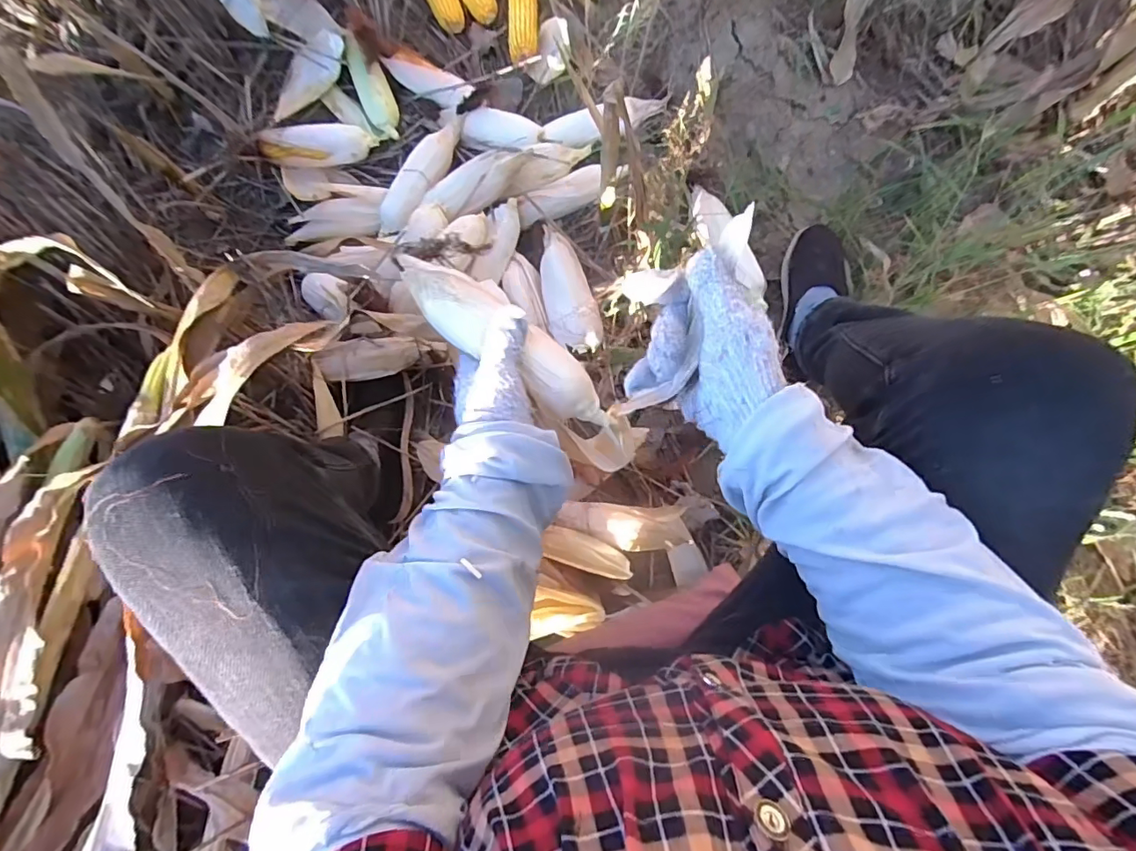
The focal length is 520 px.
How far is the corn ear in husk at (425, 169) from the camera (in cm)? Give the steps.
Edge pixels: (461, 121), (379, 224)
Actual size ≈ 21.2 cm
Size in the image = sqrt((461 - 379)^2 + (224 - 121)^2) = 132 px
Depth = focal length * actual size / size in the image = 520 * 21.2 / 132 = 83.5 cm
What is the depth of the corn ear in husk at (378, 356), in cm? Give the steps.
Edge pixels: (313, 360), (430, 348)
Actual size ≈ 16.9 cm
Size in the image = sqrt((430 - 313)^2 + (360 - 348)^2) = 118 px
Depth = focal length * actual size / size in the image = 520 * 16.9 / 118 = 74.5 cm
